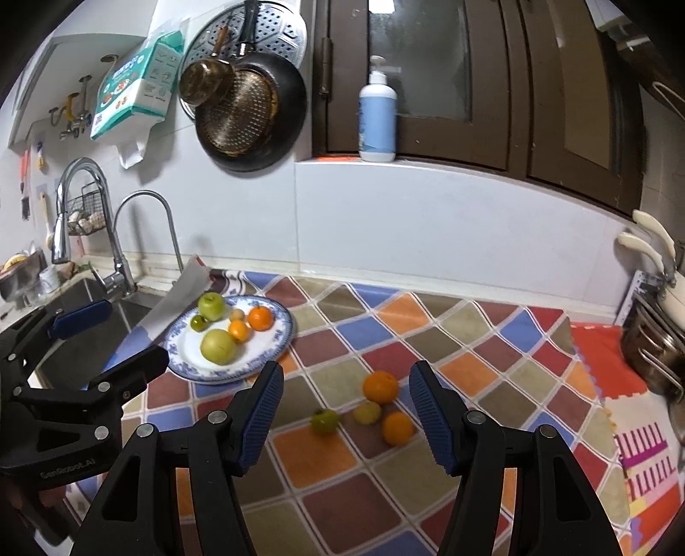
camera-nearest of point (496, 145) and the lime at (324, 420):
The lime at (324, 420).
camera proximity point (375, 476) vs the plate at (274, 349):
Point (375, 476).
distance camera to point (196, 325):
38.1 cm.
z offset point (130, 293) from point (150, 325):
15.0 cm.
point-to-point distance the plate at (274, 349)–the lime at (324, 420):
14.2 cm.
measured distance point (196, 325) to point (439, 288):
41.6 cm.
